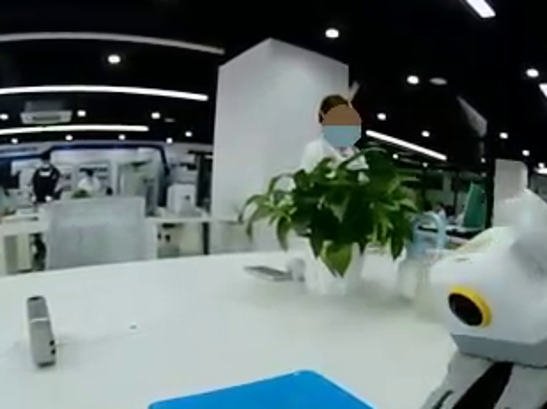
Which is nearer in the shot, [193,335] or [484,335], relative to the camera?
[484,335]

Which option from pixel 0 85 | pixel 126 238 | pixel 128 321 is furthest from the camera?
pixel 0 85

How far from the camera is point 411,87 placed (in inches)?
161.44

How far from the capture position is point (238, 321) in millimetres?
621

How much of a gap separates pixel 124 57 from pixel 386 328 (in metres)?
4.315

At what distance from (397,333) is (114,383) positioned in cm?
46.2

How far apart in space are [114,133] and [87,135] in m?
0.386

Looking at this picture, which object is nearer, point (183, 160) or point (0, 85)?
point (0, 85)

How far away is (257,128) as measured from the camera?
3.159m

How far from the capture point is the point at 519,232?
0.154 metres

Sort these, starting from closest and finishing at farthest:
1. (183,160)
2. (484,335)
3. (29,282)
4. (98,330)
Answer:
(484,335)
(98,330)
(29,282)
(183,160)

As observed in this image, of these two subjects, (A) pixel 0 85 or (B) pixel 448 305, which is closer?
(B) pixel 448 305

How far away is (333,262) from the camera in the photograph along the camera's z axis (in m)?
0.753

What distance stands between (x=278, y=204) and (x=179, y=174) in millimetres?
4379

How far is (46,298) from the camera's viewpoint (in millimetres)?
690

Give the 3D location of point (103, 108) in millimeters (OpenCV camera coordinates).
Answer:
(-2328, -1464, 4794)

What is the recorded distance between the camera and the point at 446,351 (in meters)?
0.519

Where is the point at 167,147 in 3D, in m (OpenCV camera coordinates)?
(-1.453, -0.836, 5.058)

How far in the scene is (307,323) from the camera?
63.0 centimetres

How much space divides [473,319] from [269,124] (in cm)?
299.9

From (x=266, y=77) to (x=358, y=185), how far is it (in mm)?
2599

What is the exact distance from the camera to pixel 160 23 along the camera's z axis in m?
3.185

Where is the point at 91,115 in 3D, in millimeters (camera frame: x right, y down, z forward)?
(-2504, -1379, 4757)
